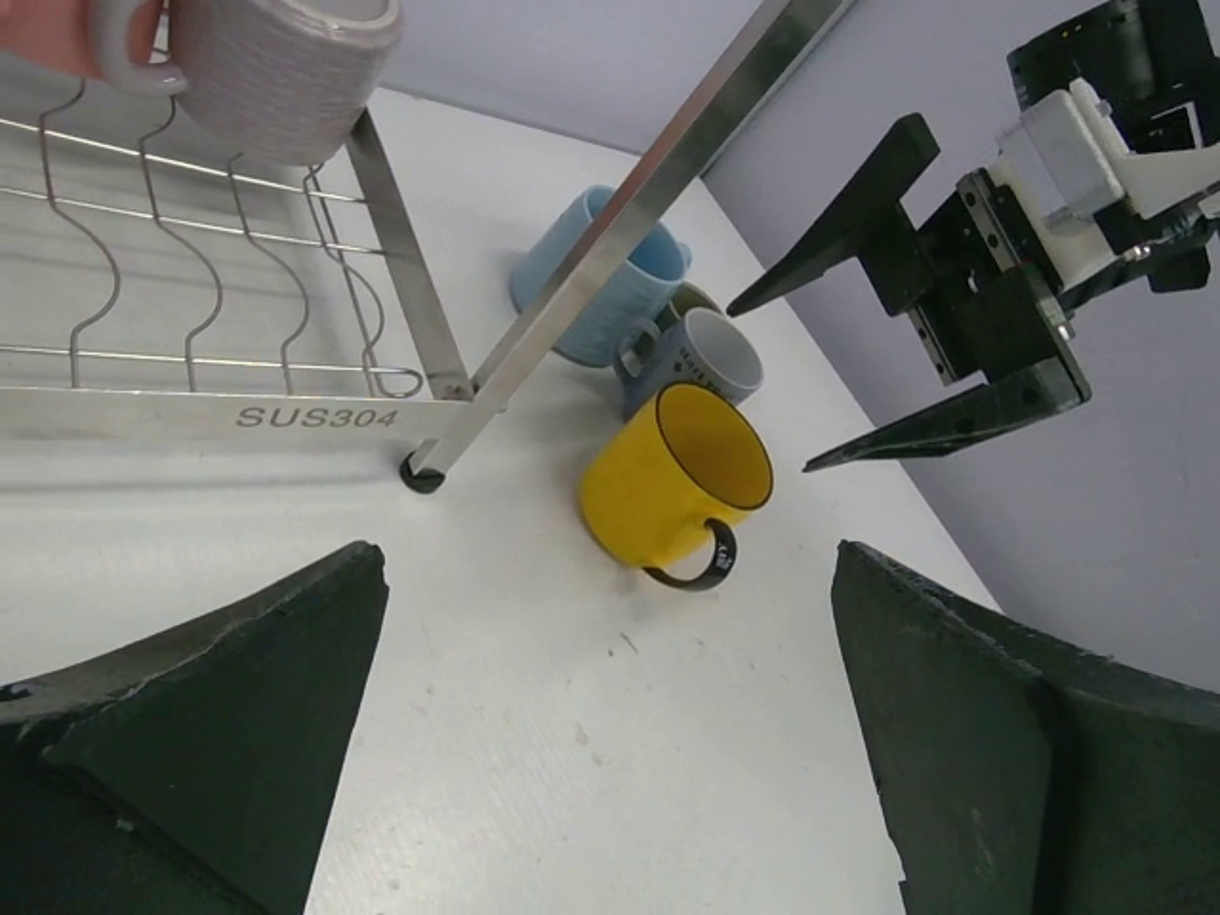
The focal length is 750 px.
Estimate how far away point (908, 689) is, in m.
0.111
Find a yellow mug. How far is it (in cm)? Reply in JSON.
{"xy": [683, 475], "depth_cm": 39.4}
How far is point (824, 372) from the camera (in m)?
0.798
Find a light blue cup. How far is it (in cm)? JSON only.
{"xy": [645, 284], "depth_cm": 49.4}
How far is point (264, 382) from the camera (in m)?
0.367
